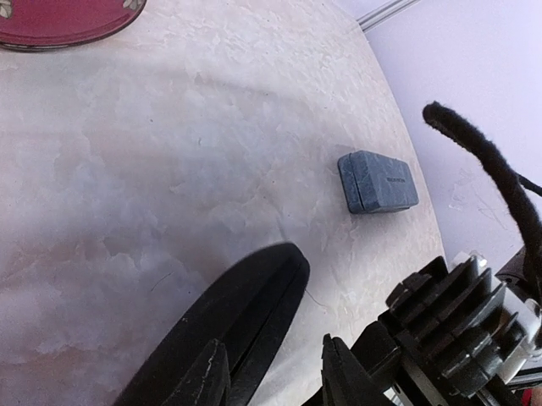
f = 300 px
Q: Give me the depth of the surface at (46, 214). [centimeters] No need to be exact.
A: 12 centimeters, roughly.
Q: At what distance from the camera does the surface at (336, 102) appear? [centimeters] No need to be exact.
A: Around 38 centimeters.
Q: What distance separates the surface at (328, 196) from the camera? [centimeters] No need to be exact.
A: Estimated at 29 centimeters.
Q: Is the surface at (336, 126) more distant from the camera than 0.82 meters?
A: nope
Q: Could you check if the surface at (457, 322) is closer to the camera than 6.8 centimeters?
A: yep
